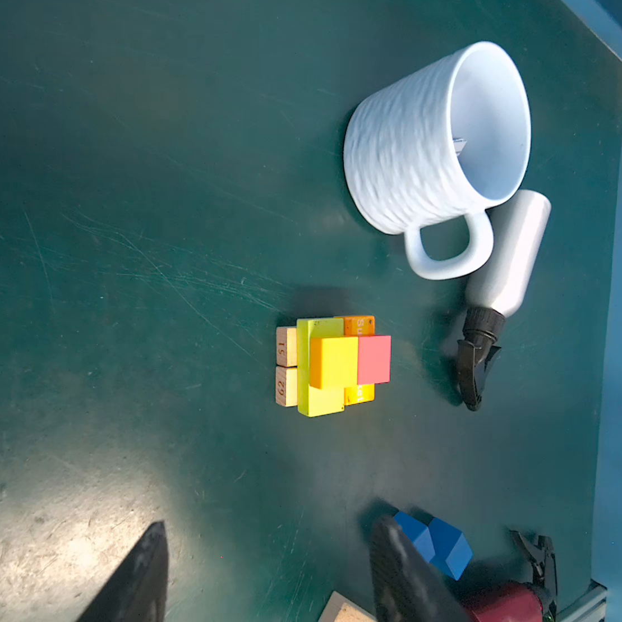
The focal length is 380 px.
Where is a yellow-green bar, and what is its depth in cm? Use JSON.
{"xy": [319, 402], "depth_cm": 24.9}
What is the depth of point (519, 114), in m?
0.248
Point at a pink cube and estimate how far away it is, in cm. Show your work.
Location: (374, 360)
Edges: (374, 336), (374, 383)
Apparent size = 383 - 336 = 47 px
True size ≈ 3.0 cm
Depth = focal length · true size / apparent size = 380 · 3.0 / 47 = 24.3 cm
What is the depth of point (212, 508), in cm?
24.7
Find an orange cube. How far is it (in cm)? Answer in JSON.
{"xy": [321, 363], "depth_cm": 23.4}
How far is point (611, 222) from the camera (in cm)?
51.8
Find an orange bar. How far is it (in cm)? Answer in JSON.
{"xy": [359, 325], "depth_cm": 26.5}
